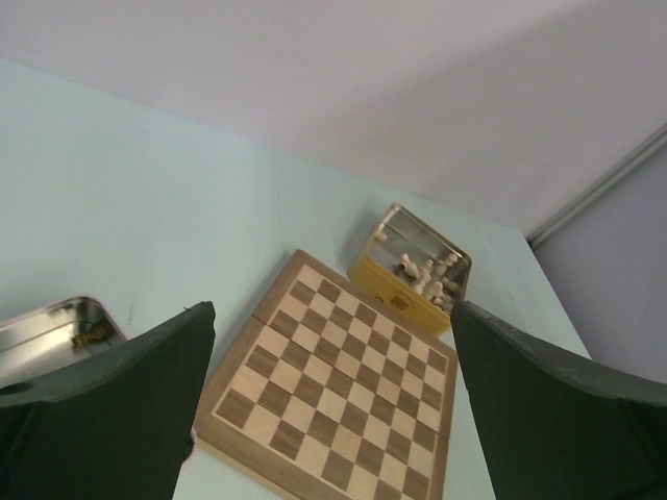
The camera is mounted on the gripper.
### Distance of the surface at <412, 85> from camera < 30cm?
No.

### Distance of the surface at <491, 79> from camera < 130cm?
Yes.

### Distance of the surface at <348, 58> from camera < 30cm?
No.

